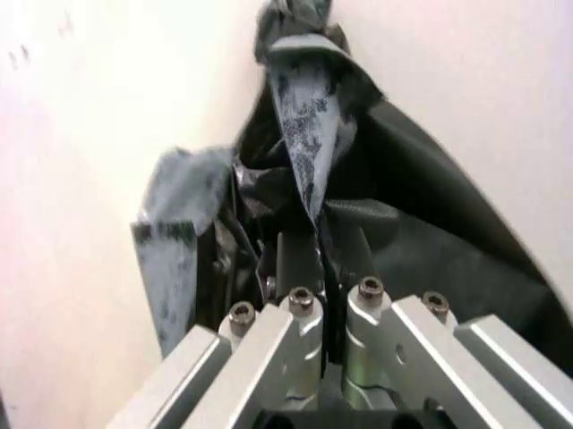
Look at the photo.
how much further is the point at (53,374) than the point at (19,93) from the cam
9.6 centimetres.
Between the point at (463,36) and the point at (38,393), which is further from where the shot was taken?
The point at (38,393).
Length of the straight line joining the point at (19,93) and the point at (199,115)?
33.7 centimetres.
